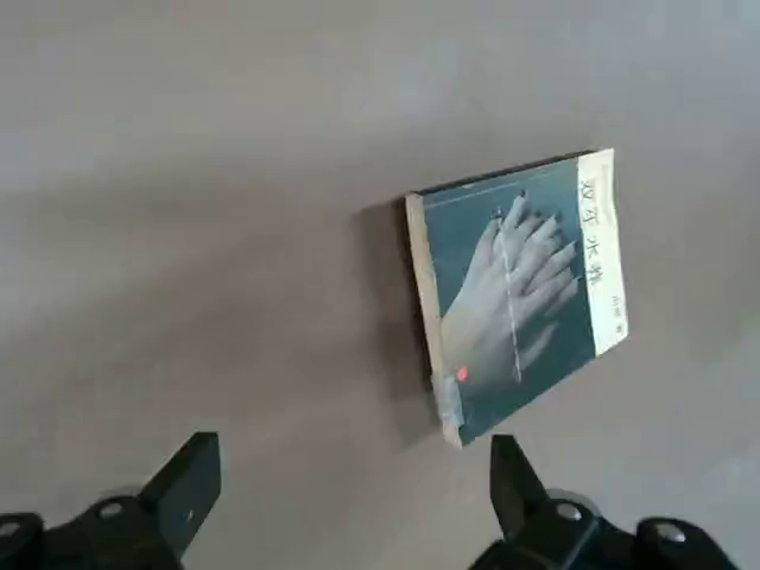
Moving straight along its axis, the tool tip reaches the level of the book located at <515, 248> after 17 cm.
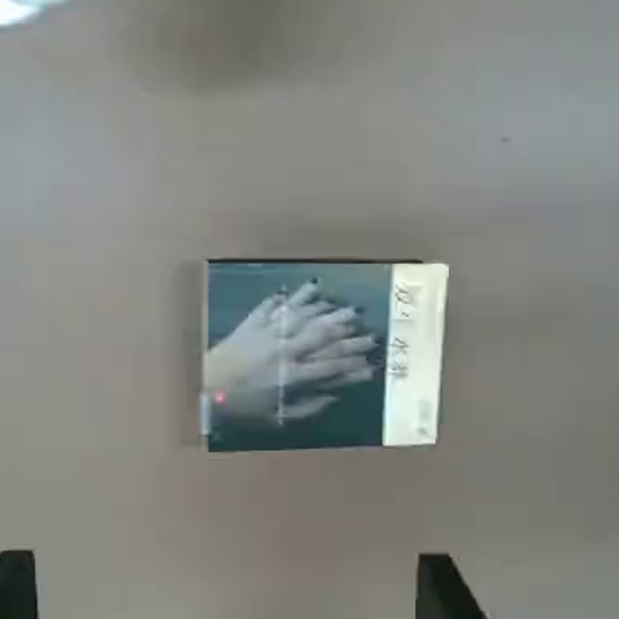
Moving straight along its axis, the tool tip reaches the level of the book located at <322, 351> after 40 cm.
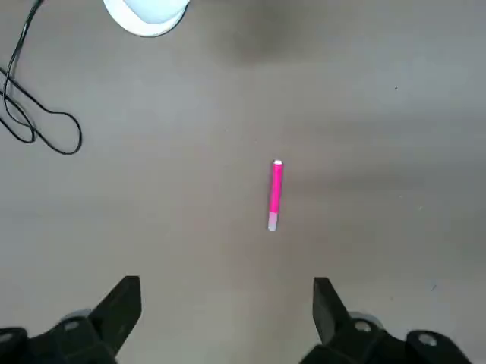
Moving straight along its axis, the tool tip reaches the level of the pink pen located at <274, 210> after 39 cm.
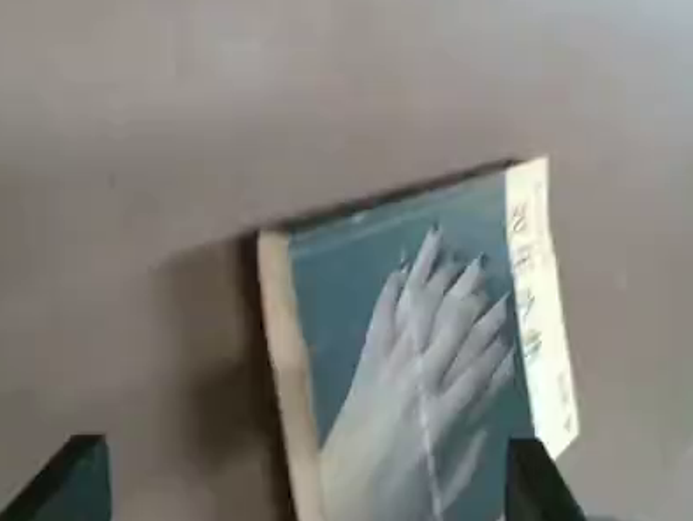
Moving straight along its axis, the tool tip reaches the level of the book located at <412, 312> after 12 cm.
